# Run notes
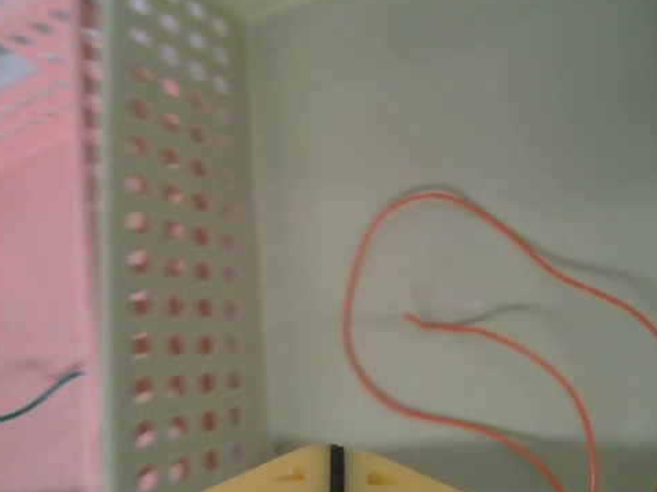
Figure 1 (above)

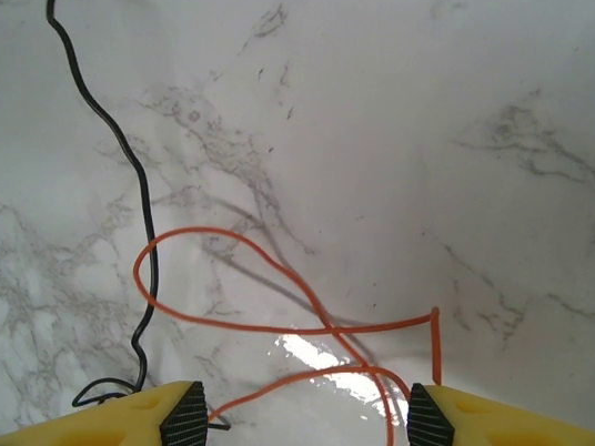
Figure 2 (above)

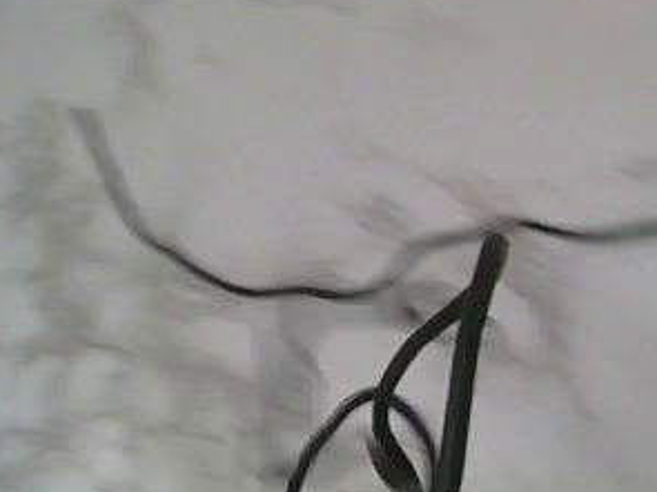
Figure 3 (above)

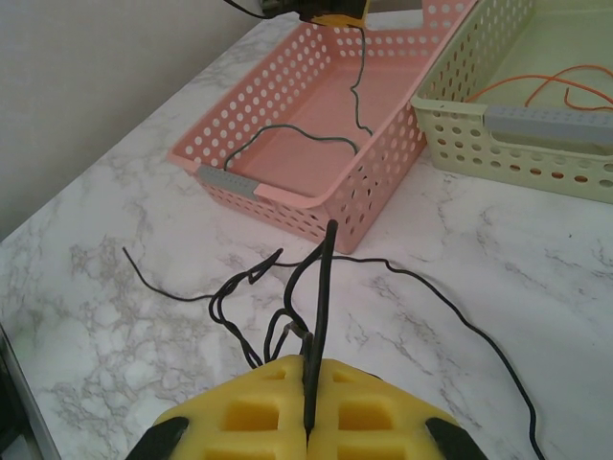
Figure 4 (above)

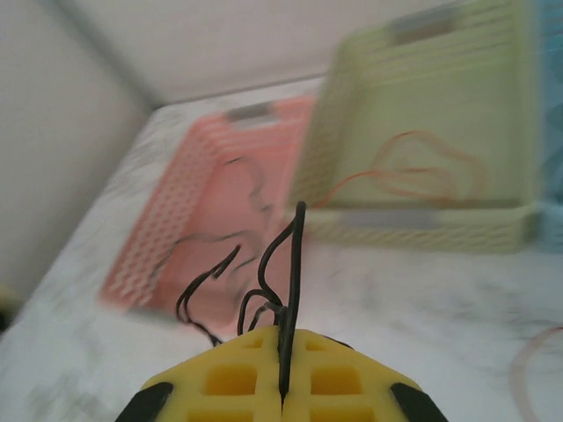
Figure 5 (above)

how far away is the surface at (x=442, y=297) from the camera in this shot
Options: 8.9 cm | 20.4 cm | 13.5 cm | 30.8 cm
30.8 cm
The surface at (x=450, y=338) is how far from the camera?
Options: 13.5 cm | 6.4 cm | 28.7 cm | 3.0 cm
28.7 cm
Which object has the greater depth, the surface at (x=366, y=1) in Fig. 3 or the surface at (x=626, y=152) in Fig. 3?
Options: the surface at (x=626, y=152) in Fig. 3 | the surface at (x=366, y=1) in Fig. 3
the surface at (x=366, y=1) in Fig. 3
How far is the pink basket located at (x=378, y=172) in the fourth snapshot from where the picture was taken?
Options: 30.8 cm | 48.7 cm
30.8 cm
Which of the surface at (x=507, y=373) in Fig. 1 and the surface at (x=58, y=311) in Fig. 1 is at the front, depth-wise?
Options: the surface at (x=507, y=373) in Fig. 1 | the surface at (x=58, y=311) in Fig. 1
the surface at (x=507, y=373) in Fig. 1
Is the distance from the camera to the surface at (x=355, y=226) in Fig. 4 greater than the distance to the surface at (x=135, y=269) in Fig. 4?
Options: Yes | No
No
